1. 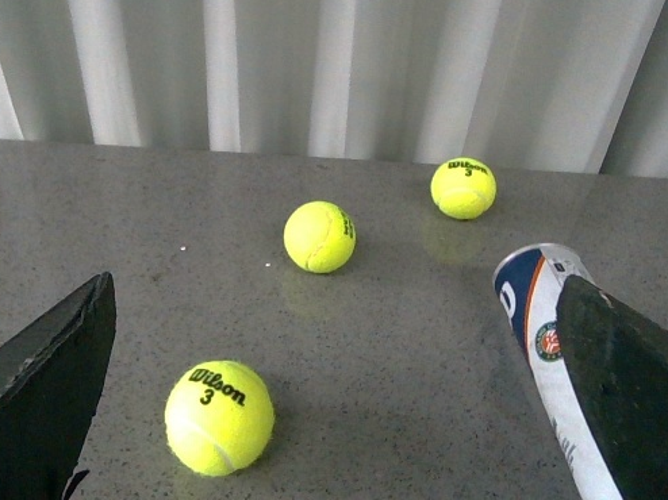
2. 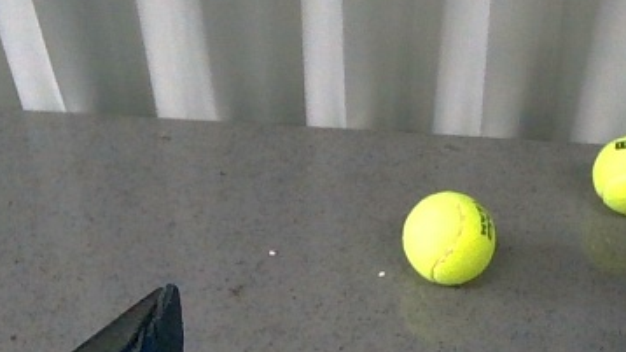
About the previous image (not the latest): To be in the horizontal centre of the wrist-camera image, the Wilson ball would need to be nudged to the right.
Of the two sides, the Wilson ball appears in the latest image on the right.
